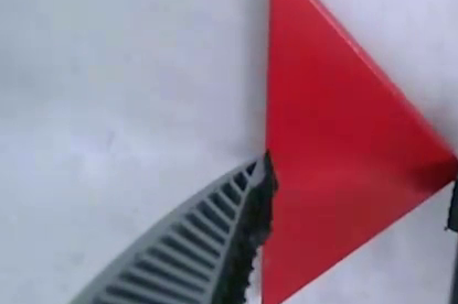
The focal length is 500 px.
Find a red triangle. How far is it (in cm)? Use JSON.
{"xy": [358, 156], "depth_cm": 11.9}
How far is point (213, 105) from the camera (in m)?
0.120
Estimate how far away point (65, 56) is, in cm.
11.6
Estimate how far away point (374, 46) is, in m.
0.116
